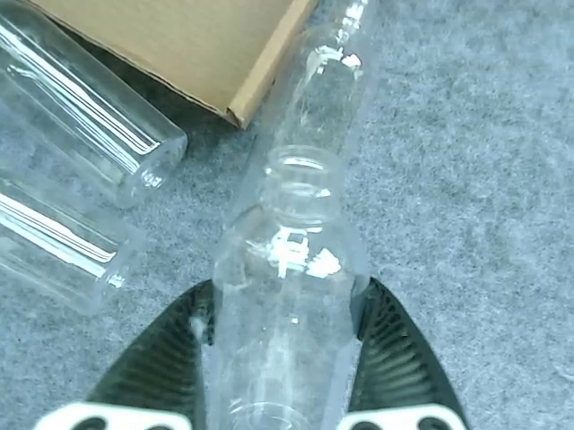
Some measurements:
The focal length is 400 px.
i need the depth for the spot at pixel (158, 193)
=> 19.4cm.
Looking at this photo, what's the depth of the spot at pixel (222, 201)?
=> 19.5cm.
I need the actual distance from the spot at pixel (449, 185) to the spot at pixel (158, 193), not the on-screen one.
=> 14.1cm.
